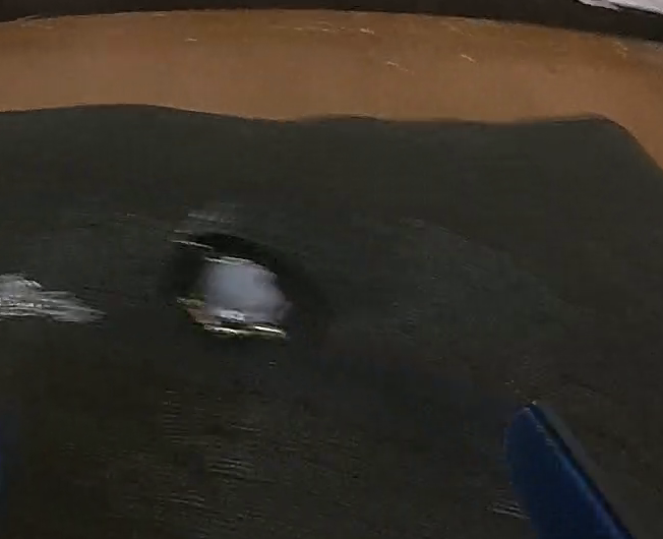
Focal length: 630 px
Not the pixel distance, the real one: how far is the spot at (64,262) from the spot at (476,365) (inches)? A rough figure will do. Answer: I'd say 9 inches.
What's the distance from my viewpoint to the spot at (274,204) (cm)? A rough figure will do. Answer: I'd say 37 centimetres.
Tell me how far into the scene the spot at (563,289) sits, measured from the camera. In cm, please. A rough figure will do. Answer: Approximately 34 centimetres.
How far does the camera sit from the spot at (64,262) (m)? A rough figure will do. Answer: 0.32 metres, roughly.
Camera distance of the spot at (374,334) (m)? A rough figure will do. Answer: Somewhere near 0.31 metres.
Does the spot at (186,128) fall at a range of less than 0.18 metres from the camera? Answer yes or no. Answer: no
